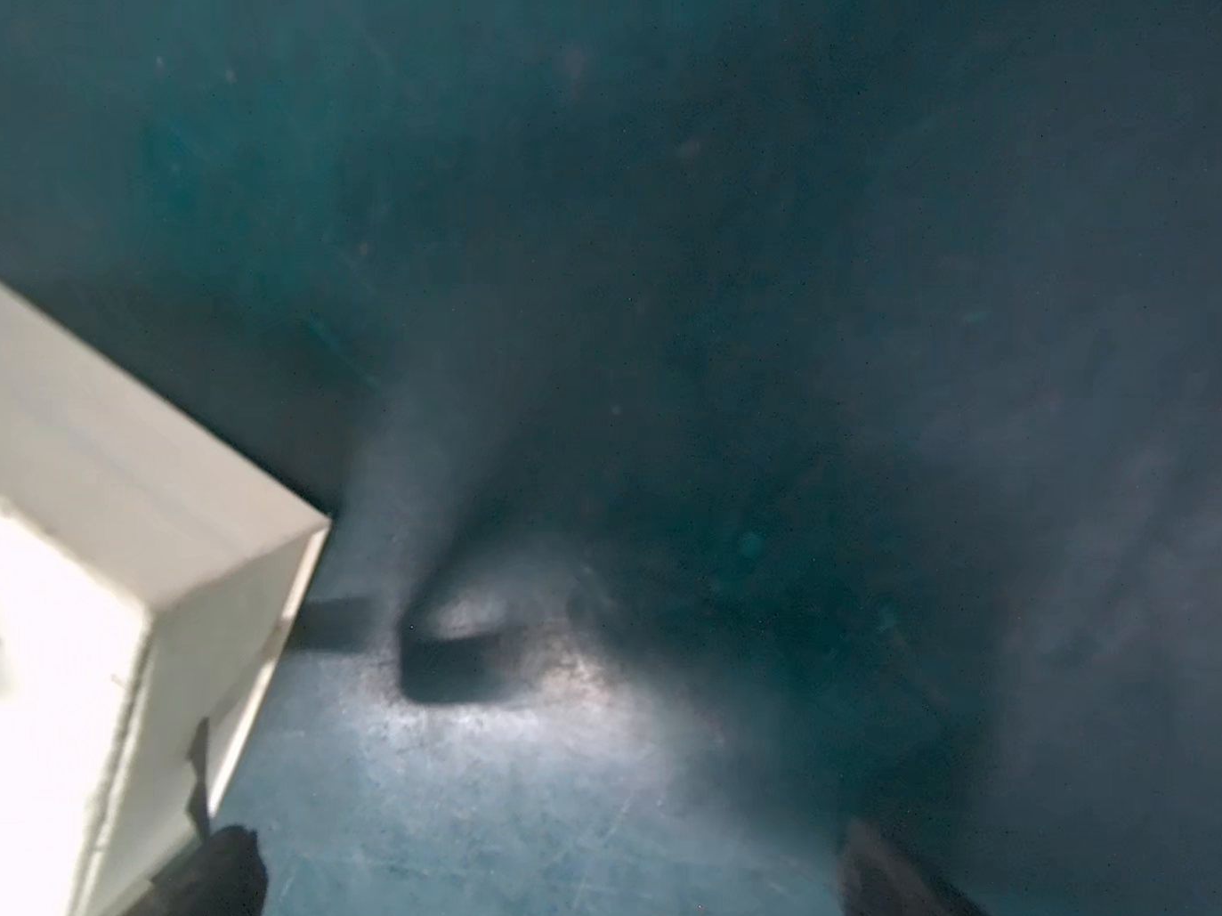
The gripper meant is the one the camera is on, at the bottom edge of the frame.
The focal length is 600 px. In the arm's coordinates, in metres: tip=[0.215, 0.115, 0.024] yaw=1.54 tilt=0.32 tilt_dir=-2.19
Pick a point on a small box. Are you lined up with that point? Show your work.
Small box: at (10, 571)
Where the gripper would land: (554, 792)
Error right in the picture ~ -0.062 m
Error up in the picture ~ 0.049 m
Picture right, in the arm's axes = (cos(yaw), sin(yaw)) = (cos(1.54), sin(1.54)) = (0.031, 1.000)
Picture up, in the arm's axes = (-sin(yaw), cos(yaw)) = (-1.000, 0.031)
Move = error right * picture right + error up * picture up = -0.062 * (0.031, 1.000) + 0.049 * (-1.000, 0.031) = (-0.051, -0.060) m
Goal = tip + move = (0.215, 0.115) + (-0.051, -0.060) = (0.164, 0.055) m
Distance to move = sqrt((-0.051)**2 + (-0.060)**2) = 0.079 m
Lined up (within 0.02 m)? 0.079 >= 0.02, so no
